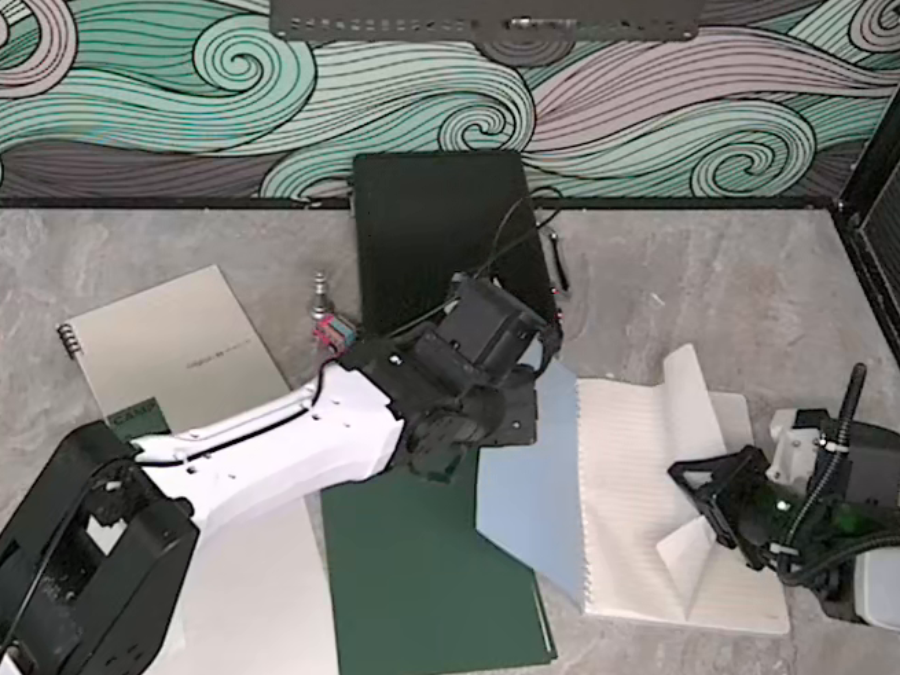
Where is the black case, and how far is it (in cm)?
(425, 219), 116.6 cm
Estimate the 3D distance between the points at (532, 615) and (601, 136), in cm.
58.6
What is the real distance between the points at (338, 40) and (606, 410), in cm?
49.1
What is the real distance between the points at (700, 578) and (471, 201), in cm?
50.3
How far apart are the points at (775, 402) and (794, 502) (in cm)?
25.1
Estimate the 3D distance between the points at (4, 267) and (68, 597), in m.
0.734
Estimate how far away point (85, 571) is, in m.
0.532
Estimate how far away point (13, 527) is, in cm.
53.7
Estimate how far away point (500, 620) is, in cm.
90.1
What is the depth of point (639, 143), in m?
1.225
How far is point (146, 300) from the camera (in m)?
1.136
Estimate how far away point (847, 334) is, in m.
1.113
